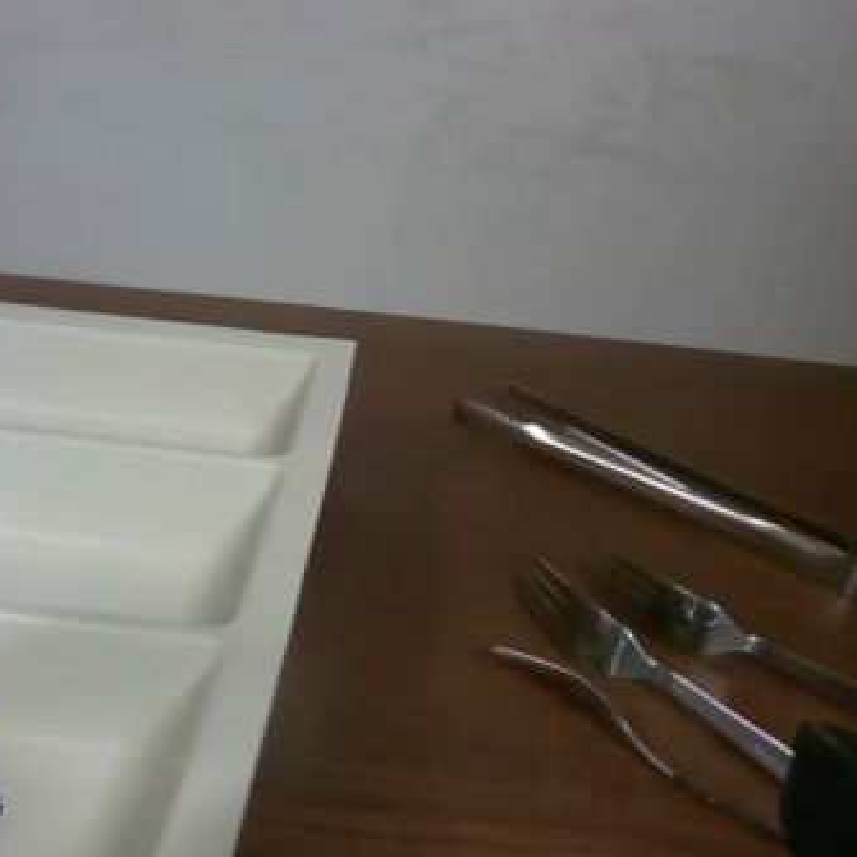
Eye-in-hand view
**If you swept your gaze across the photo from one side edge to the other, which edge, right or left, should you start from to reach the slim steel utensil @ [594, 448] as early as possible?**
Right.

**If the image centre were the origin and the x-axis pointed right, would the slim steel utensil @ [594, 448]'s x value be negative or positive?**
Positive.

